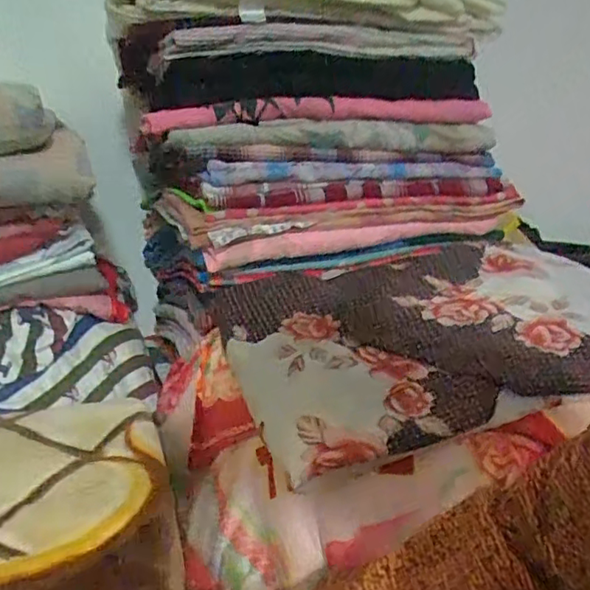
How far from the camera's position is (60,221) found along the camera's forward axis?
2.471ft

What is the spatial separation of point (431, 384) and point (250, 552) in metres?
0.242

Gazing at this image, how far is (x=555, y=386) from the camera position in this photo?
1.863 ft

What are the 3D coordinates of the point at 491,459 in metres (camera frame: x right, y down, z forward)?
(0.183, 0.153, 0.542)

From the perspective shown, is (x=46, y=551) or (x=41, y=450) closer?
(x=46, y=551)

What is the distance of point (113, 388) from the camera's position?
808mm

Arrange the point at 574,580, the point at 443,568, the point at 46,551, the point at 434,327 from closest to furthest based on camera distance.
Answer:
1. the point at 574,580
2. the point at 443,568
3. the point at 46,551
4. the point at 434,327

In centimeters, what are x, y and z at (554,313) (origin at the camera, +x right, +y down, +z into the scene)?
(28.0, 1.9, 62.8)

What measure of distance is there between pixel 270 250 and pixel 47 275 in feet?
0.983

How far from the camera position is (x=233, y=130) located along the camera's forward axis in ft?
2.552

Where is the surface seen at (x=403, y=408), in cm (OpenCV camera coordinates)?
(10.0, 10.5, 54.1)

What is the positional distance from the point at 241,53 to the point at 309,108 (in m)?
0.120

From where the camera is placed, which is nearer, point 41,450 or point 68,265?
point 41,450

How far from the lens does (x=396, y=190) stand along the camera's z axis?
89.6 centimetres

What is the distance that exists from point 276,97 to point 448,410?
19.17 inches

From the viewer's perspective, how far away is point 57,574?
46.9cm

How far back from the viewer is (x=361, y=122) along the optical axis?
86.5cm

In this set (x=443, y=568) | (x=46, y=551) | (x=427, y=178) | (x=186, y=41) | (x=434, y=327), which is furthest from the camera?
(x=427, y=178)

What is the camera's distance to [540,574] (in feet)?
1.139

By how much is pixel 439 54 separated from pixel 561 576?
79.2 cm

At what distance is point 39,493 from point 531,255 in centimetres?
63.3

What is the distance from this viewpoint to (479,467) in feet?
1.768

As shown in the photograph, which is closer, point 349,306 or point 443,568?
point 443,568
